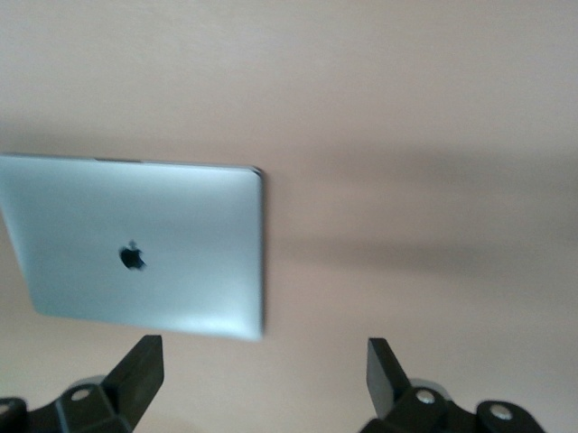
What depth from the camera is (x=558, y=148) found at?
1.025 feet

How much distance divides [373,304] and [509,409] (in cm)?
30.4

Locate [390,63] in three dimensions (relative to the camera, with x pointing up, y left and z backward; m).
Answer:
(0.136, -0.087, -0.306)

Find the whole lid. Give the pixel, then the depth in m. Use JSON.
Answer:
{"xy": [136, 248], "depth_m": 0.397}

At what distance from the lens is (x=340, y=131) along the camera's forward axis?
33.1 centimetres

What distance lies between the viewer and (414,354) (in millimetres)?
409

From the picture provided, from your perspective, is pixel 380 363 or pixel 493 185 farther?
pixel 493 185

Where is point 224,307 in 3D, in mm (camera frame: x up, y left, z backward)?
(-105, 78, -410)

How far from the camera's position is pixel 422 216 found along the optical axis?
350mm

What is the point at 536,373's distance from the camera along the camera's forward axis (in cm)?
39.8

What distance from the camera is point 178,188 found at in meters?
0.365

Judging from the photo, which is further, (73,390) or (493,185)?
(493,185)

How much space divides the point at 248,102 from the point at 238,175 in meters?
0.071

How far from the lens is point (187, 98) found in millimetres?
338

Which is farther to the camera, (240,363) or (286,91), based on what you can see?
(240,363)

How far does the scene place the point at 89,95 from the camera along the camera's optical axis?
1.146 feet

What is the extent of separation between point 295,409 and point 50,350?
1.150 feet

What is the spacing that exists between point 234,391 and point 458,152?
0.402m
